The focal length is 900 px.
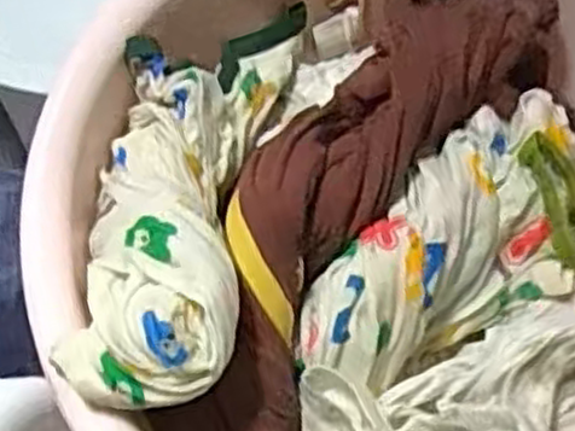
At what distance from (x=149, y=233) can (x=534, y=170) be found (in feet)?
0.643

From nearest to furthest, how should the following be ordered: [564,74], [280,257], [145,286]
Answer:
[145,286]
[280,257]
[564,74]

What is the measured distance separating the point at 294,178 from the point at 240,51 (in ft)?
0.352

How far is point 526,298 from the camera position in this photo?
1.538 ft

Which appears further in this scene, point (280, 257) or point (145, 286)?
point (280, 257)

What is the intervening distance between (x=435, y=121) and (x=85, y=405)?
22.8cm

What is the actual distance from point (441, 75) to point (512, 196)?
71 mm

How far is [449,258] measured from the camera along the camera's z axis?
0.447 meters

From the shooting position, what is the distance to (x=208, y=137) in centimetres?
44.5

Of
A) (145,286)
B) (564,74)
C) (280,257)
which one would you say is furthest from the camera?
(564,74)

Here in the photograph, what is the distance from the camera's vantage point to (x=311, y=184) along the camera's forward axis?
43.5cm

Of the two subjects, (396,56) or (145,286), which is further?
(396,56)

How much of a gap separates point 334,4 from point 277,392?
0.777 feet

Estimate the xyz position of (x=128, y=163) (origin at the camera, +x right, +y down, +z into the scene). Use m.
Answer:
(-0.080, -0.026, 0.445)

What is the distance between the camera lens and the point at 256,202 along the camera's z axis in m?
0.429

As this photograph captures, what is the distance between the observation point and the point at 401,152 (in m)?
0.464

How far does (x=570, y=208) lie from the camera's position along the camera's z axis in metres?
0.461

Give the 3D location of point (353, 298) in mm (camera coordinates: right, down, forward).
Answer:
(30, 39, 429)

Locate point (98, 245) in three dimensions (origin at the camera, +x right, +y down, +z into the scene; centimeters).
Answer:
(-8.8, 1.4, 41.0)

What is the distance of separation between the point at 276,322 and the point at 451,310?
9.5 centimetres

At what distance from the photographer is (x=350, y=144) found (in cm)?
44.8

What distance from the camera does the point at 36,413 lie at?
529 mm

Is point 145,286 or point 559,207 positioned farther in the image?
point 559,207
